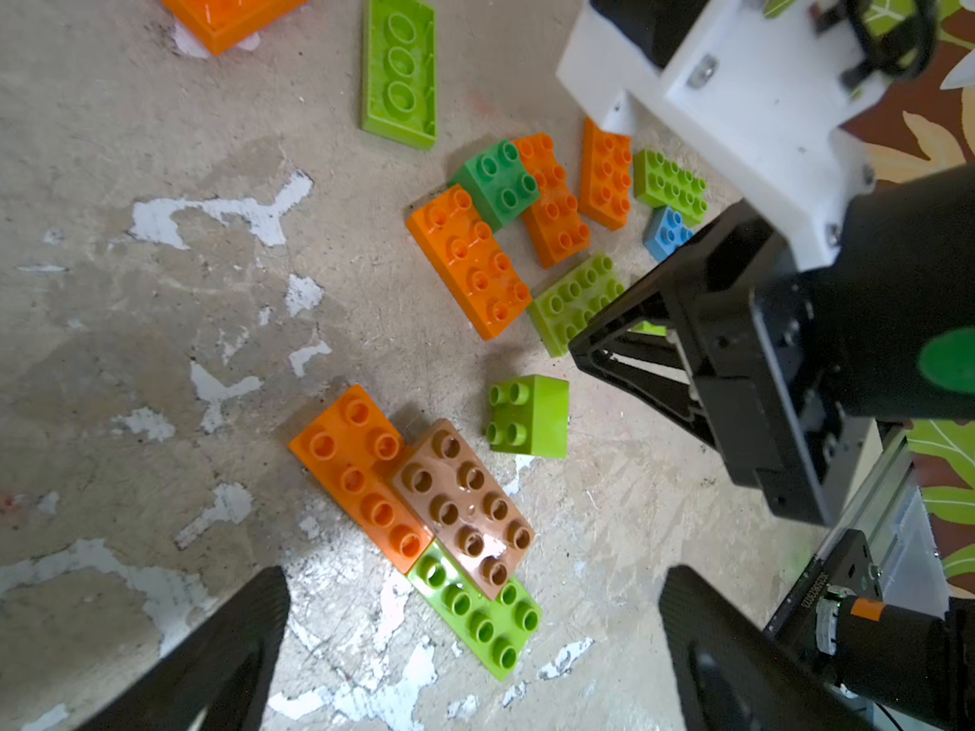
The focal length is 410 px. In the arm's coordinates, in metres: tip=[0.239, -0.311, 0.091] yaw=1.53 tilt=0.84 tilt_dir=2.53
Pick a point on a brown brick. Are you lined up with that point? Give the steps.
Brown brick: at (462, 506)
Spot straight below the gripper: (385, 538)
Error right in the picture ≈ 0.028 m
Error up in the picture ≈ 0.010 m
Picture right, in the arm's axes = (cos(yaw), sin(yaw)) = (cos(1.53), sin(1.53)) = (0.041, 0.999)
Picture up, in the arm's axes = (-sin(yaw), cos(yaw)) = (-0.999, 0.041)
Move = error right × picture right + error up × picture up = 0.028 × (0.041, 0.999) + 0.010 × (-0.999, 0.041) = (-0.009, 0.028) m
New position = tip + move = (0.239, -0.311) + (-0.009, 0.028) = (0.230, -0.283) m
Distance to move = √((-0.009)² + 0.028²) = 0.029 m
Lined up (within 0.02 m)? 0.029 ≥ 0.02, so no
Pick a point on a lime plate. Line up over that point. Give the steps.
Lime plate: at (480, 617)
Spot straight below the gripper: (385, 538)
Error right in the picture ≈ 0.042 m
Error up in the picture ≈ -0.032 m
Picture right, in the arm's axes = (cos(yaw), sin(yaw)) = (cos(1.53), sin(1.53)) = (0.041, 0.999)
Picture up, in the arm's axes = (-sin(yaw), cos(yaw)) = (-0.999, 0.041)
Move = error right × picture right + error up × picture up = 0.042 × (0.041, 0.999) + (-0.032) × (-0.999, 0.041) = (0.034, 0.041) m
New position = tip + move = (0.239, -0.311) + (0.034, 0.041) = (0.273, -0.270) m
Distance to move = √(0.034² + 0.041²) = 0.053 m
Lined up to begin with (within 0.02 m)? 0.053 ≥ 0.02, so no
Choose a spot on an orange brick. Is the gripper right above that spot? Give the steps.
Orange brick: at (356, 468)
Spot straight below the gripper: (385, 538)
Error right in the picture ≈ -0.013 m
Error up in the picture ≈ 0.024 m
Picture right, in the arm's axes = (cos(yaw), sin(yaw)) = (cos(1.53), sin(1.53)) = (0.041, 0.999)
Picture up, in the arm's axes = (-sin(yaw), cos(yaw)) = (-0.999, 0.041)
Move = error right × picture right + error up × picture up = -0.013 × (0.041, 0.999) + 0.024 × (-0.999, 0.041) = (-0.025, -0.012) m
New position = tip + move = (0.239, -0.311) + (-0.025, -0.012) = (0.214, -0.323) m
Distance to move = √((-0.025)² + (-0.012)²) = 0.028 m
Lined up (within 0.02 m)? 0.028 ≥ 0.02, so no
